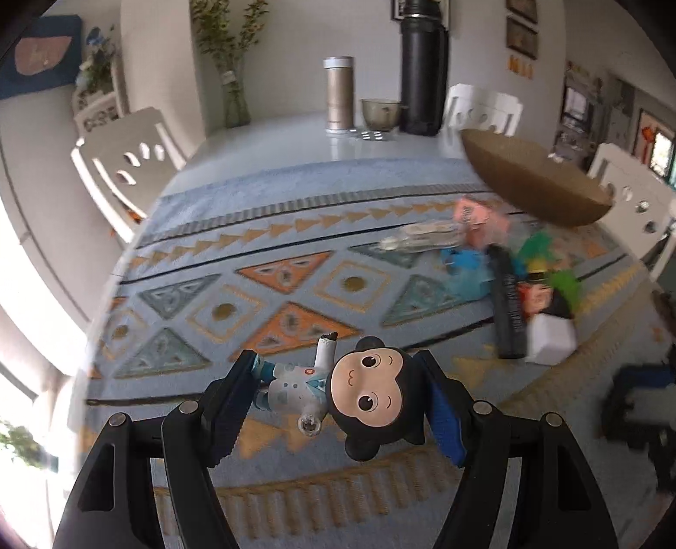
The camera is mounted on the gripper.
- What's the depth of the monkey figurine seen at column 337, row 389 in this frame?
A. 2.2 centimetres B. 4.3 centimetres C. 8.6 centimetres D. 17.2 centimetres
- C. 8.6 centimetres
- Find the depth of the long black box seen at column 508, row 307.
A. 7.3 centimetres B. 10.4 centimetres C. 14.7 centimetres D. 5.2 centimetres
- C. 14.7 centimetres
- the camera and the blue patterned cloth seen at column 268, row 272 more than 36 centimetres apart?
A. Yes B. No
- B. No
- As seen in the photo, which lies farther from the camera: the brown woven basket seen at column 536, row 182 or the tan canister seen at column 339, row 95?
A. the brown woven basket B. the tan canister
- B. the tan canister
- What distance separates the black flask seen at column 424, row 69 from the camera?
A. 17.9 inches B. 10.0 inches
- A. 17.9 inches
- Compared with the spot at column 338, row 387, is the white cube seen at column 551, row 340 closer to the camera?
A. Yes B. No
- B. No
